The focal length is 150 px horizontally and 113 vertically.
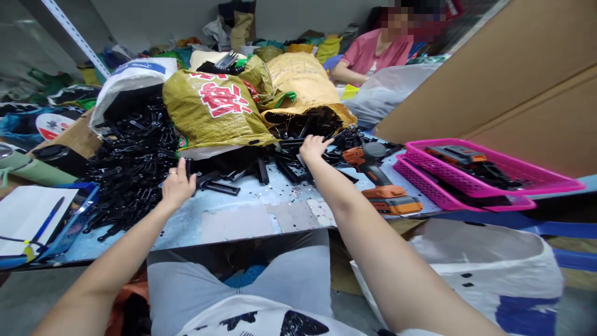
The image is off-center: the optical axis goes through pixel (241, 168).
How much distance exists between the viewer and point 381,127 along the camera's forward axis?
2.249 feet

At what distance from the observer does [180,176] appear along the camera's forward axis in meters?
0.37

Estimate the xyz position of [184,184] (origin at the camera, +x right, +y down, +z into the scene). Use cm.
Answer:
(-14.0, 5.1, 36.2)

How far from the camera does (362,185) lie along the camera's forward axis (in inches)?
20.37

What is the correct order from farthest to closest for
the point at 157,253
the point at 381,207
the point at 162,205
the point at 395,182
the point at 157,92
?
the point at 157,92 > the point at 395,182 > the point at 157,253 > the point at 381,207 > the point at 162,205

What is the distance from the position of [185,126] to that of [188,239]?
0.45 meters

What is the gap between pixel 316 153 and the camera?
1.497 ft

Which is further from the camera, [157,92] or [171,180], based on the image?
[157,92]

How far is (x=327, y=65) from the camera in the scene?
1426mm

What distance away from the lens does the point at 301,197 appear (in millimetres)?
489

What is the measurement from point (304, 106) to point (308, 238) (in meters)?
0.63

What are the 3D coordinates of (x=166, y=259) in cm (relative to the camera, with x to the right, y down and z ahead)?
(-23.0, 37.1, 45.5)

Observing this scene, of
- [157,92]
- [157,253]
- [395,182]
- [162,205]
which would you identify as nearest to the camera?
[162,205]

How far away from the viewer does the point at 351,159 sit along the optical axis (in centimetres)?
44.5

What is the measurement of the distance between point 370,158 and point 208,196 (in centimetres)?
49.7

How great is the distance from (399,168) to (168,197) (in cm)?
79.4

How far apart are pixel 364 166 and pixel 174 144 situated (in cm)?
64.2

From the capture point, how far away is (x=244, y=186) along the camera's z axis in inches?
20.68

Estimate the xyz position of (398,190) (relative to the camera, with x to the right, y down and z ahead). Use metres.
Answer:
(0.385, 0.071, 0.361)

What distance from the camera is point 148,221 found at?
0.31m

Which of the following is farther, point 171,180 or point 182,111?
point 182,111

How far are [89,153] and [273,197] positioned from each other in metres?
0.82

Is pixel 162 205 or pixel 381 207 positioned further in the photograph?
pixel 381 207
